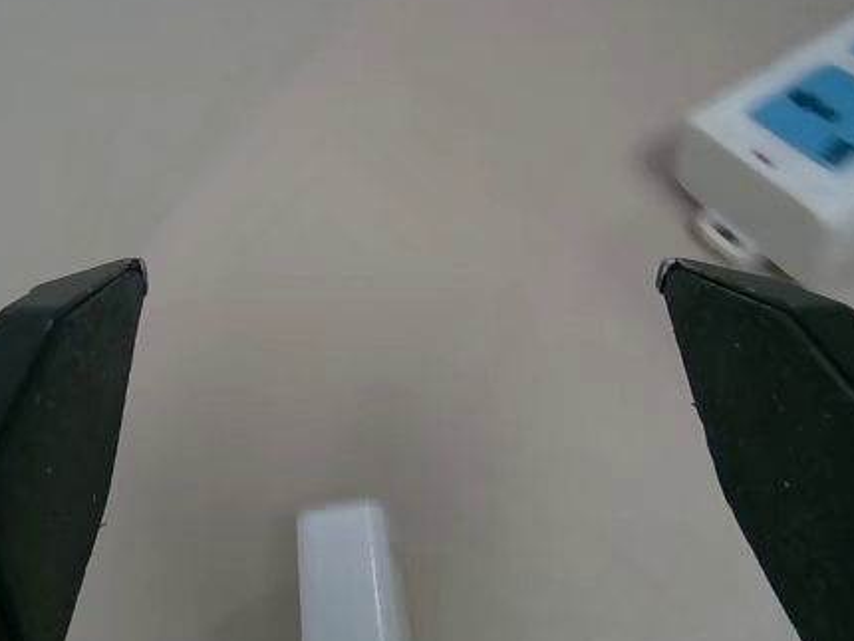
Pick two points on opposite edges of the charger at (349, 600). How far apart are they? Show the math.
Real size: about 2.5 cm
Edges: (300, 602), (402, 599)
Size in the image = sqrt((402 - 300)^2 + (602 - 599)^2) = 102 px
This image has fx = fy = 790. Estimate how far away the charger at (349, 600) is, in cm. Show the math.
Distance from the camera = focal length * real size / size in the image = 790 * 2.5 / 102 = 19.4 cm
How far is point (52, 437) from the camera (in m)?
0.07
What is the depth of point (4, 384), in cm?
6.7
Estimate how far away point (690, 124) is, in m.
0.26
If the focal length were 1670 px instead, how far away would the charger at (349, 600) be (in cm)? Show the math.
Distance from the camera = focal length * real size / size in the image = 1670 * 2.5 / 102 = 40.9 cm
